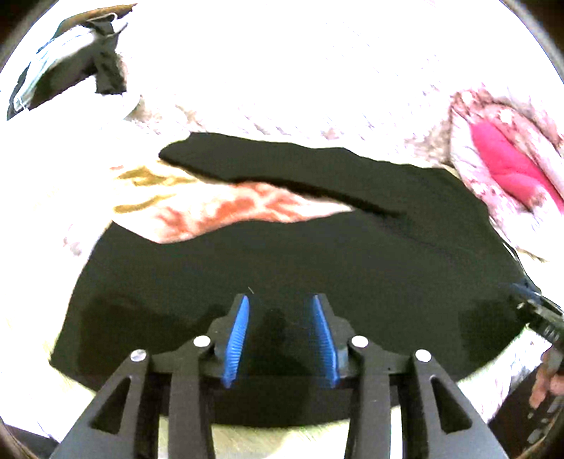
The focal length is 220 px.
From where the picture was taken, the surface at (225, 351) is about 0.07 m away.
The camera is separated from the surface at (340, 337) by 0.08 m.
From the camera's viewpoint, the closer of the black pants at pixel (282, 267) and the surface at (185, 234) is the black pants at pixel (282, 267).
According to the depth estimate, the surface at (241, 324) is 0.10 m from the camera.
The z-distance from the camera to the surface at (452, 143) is 0.45 m.
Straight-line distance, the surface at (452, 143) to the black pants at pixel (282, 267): 0.64 m.
